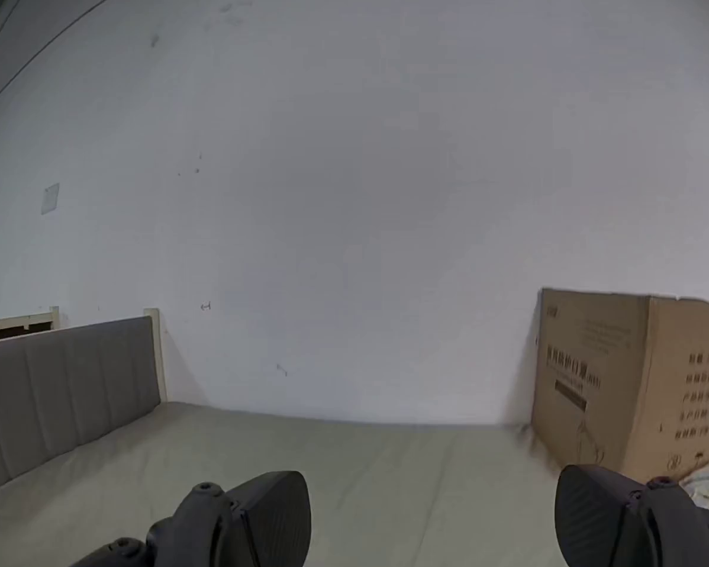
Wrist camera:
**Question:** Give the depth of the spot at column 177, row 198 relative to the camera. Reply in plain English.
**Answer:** The estimated depth of the spot at column 177, row 198 from the camera is 52.2 inches.

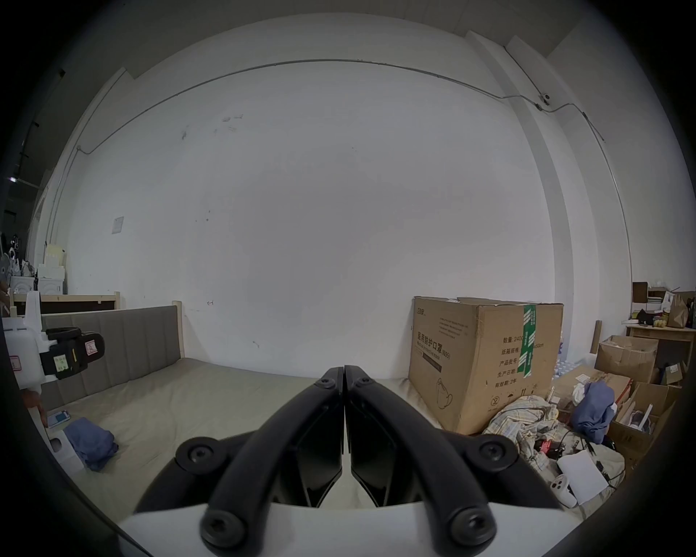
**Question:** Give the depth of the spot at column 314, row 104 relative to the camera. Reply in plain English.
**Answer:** The estimated depth of the spot at column 314, row 104 from the camera is 47.4 inches.

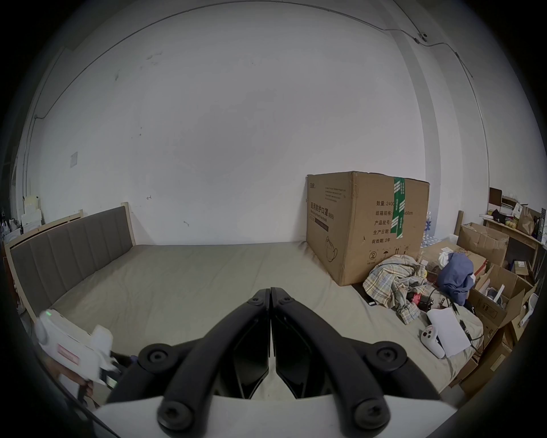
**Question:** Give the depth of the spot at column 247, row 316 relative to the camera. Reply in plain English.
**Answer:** The estimated depth of the spot at column 247, row 316 from the camera is 2.8 inches.

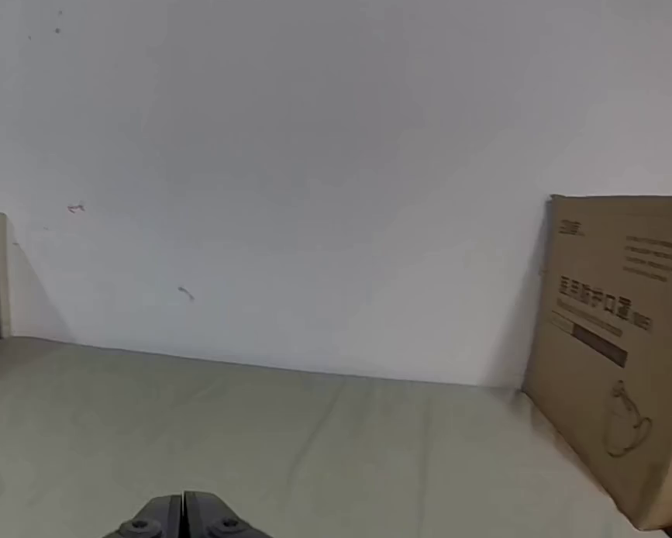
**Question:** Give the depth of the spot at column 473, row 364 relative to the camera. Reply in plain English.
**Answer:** The estimated depth of the spot at column 473, row 364 from the camera is 44.8 inches.

